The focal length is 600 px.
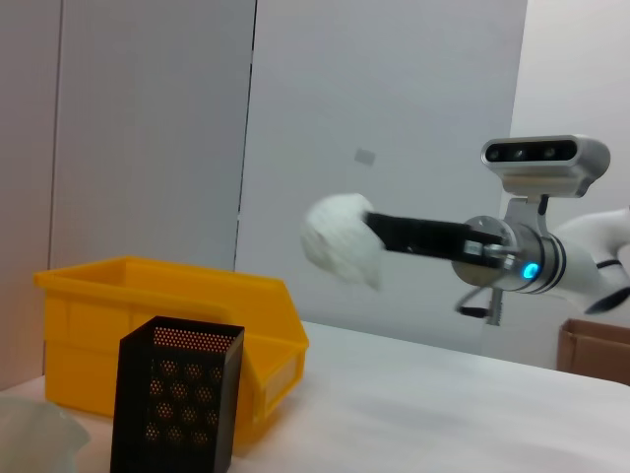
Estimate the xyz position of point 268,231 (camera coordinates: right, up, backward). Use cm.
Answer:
(-6.5, 1.4, -97.3)

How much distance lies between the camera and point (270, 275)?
0.977 m

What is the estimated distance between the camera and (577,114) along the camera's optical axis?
2.497m

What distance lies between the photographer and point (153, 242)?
77.1cm

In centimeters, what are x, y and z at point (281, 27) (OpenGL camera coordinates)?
(-4.3, 33.2, -94.1)

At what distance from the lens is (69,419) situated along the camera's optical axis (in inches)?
15.88

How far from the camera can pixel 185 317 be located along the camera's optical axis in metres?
0.488

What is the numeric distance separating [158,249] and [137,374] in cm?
40.1

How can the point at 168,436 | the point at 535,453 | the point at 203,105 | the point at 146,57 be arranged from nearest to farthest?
the point at 168,436
the point at 535,453
the point at 146,57
the point at 203,105

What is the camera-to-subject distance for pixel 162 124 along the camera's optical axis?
2.491 feet

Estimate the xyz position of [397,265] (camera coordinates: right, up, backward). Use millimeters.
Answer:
(135, -40, -914)

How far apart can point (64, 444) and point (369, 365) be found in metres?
0.438

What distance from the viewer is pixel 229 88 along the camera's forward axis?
90.5 centimetres

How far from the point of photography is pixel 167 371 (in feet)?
1.309

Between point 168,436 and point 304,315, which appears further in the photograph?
point 304,315

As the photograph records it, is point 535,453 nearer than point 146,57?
Yes

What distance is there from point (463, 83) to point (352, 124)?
0.557 ft

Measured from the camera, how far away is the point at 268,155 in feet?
3.162

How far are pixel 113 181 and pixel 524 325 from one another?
95.04 inches

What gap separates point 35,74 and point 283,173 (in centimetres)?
45.2

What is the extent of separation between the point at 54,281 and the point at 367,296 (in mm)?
519

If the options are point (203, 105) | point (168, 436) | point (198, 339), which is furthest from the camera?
point (203, 105)

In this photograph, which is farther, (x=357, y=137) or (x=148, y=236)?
(x=357, y=137)
